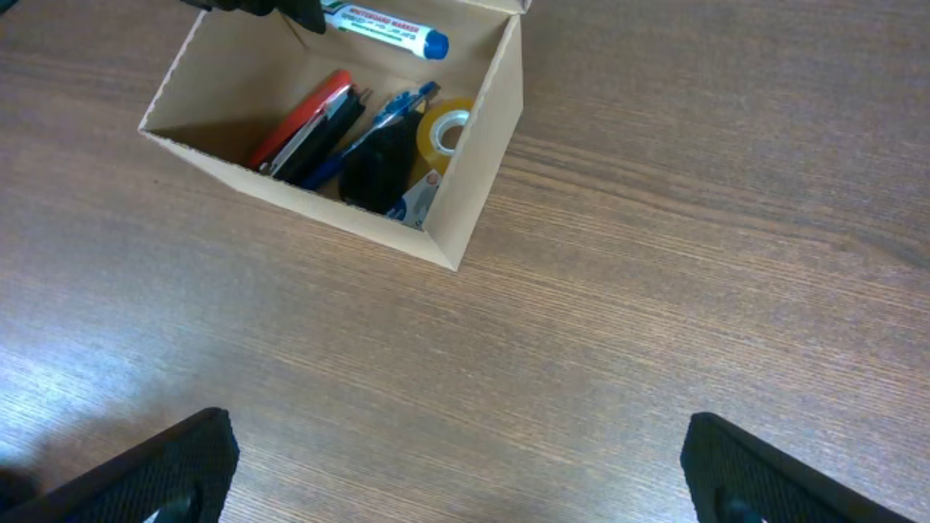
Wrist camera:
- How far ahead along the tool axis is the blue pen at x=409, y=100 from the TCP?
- Only counting the approach direction, the blue pen at x=409, y=100 is forward of the fingertip plane by 30.2 cm.
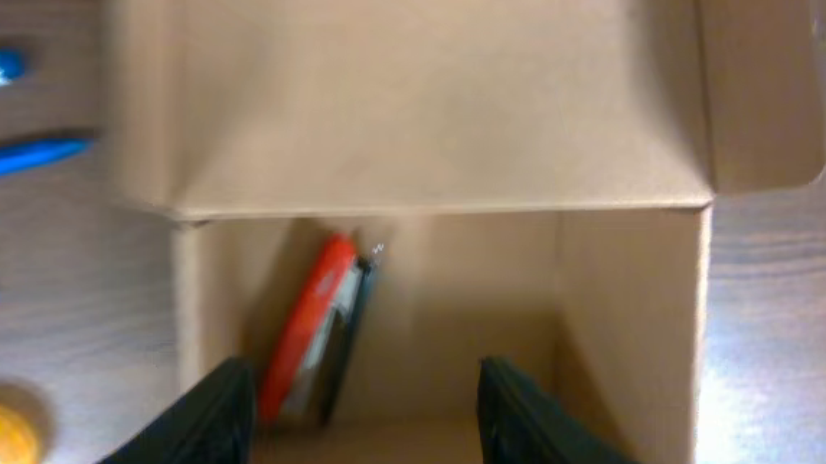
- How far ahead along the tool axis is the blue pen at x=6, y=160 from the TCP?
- Only counting the approach direction, the blue pen at x=6, y=160 is forward of the fingertip plane by 14.4 cm.
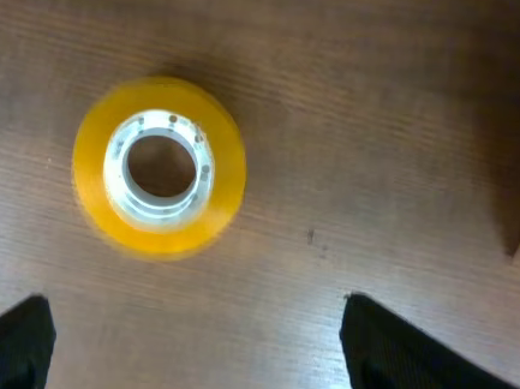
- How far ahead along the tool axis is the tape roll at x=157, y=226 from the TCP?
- Only counting the approach direction, the tape roll at x=157, y=226 is forward of the fingertip plane by 3.6 cm.
